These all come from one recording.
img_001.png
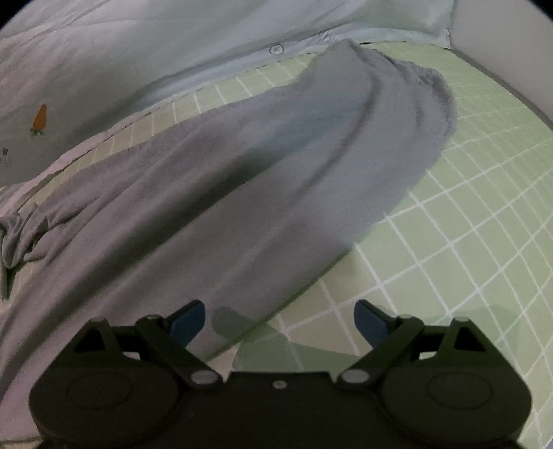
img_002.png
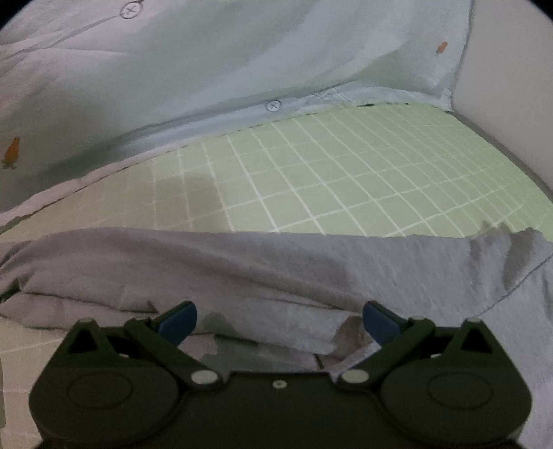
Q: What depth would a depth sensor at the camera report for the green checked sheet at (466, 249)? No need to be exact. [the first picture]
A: Around 19 cm
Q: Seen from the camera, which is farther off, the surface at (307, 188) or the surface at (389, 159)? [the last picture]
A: The surface at (389, 159)
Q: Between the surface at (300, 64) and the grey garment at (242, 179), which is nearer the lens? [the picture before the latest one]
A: The grey garment at (242, 179)
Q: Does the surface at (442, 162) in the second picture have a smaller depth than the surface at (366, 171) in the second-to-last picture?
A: No
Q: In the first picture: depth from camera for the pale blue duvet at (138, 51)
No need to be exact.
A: Around 25 cm
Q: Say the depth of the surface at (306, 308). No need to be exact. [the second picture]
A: Around 18 cm
